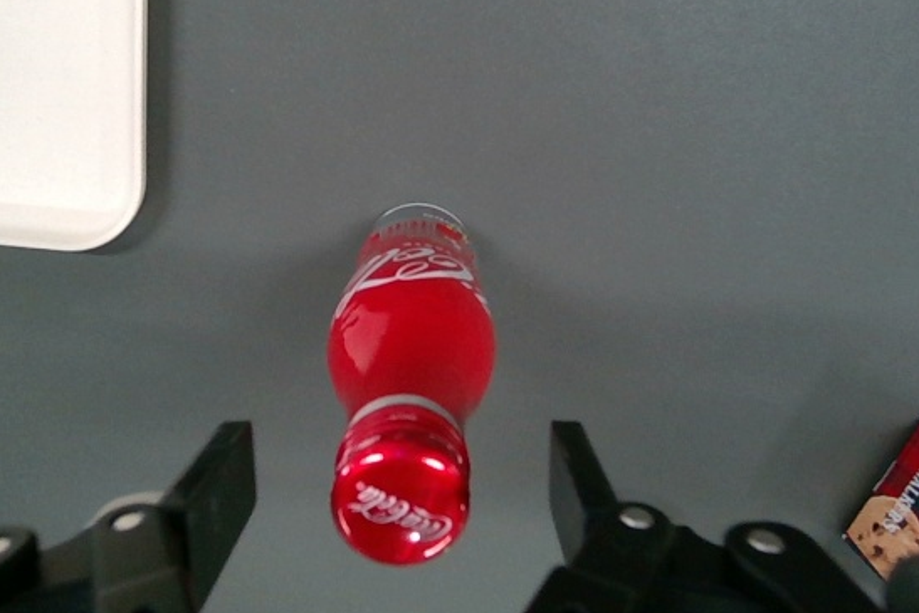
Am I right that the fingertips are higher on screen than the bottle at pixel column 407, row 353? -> no
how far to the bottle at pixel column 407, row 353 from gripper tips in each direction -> right 0.3 cm, up 1.8 cm and forward 1.3 cm
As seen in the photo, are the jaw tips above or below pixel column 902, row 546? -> above
